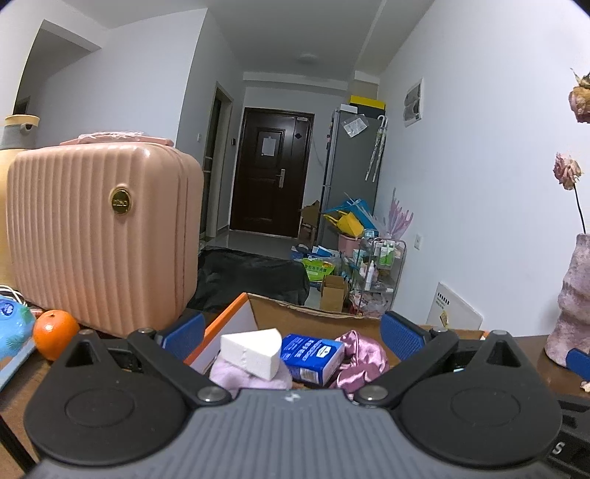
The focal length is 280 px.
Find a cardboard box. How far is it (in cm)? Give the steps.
Pixel: (335, 288)
Edge pixels: (320, 292), (346, 295)
Apparent size = √((346 − 320)² + (295 − 292)²) = 26 px
Real size ≈ 18.6 cm
Depth = focal length × real size / apparent size = 280 × 18.6 / 26 = 200.3 cm
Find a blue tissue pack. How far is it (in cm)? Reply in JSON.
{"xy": [312, 360], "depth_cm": 26.1}
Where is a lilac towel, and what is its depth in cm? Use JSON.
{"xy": [226, 374], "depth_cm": 16.6}
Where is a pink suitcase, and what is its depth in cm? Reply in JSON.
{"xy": [103, 220], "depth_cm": 23.2}
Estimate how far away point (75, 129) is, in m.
2.118
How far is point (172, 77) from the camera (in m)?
2.045
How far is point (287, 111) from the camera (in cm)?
408.2
